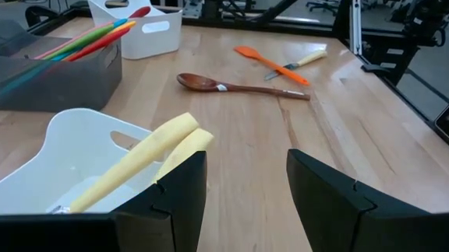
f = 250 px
Copying the photo's arrangement of the orange handle located at [269, 62] and the wooden spoon located at [194, 82] onto a shelf, which side would the orange handle located at [269, 62] occupy, right or left?
right
Shove the orange handle located at [269, 62] away from the wooden spoon located at [194, 82]: does it go left or right in this picture?
right
